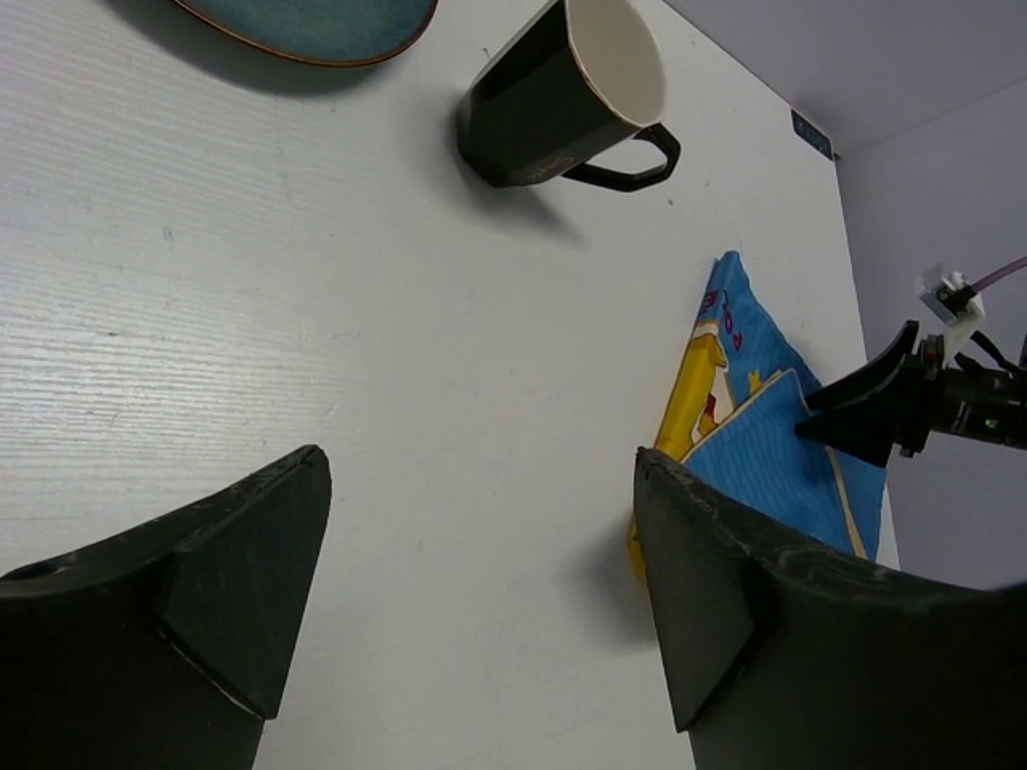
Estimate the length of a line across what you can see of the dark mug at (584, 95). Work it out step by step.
Physical span ≈ 11.2 cm
Endpoints: (466, 95), (663, 95)
Apparent span = 663 − 466 = 197 px
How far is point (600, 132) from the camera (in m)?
0.330
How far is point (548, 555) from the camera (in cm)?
38.2
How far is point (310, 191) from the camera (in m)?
0.323
